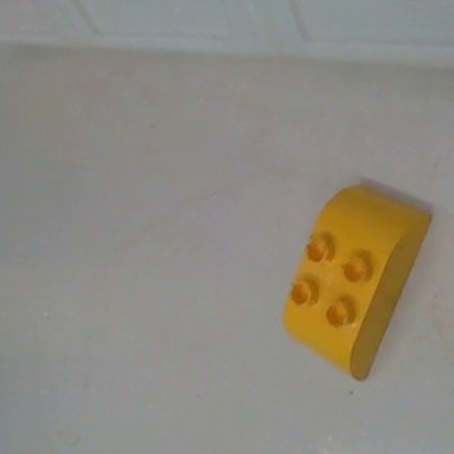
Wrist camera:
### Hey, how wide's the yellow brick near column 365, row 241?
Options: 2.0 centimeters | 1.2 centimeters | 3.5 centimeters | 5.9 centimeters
3.5 centimeters

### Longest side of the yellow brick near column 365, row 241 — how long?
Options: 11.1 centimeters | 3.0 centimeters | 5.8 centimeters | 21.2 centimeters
5.8 centimeters

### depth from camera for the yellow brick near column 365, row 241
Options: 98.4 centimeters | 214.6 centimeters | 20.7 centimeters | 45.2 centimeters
20.7 centimeters

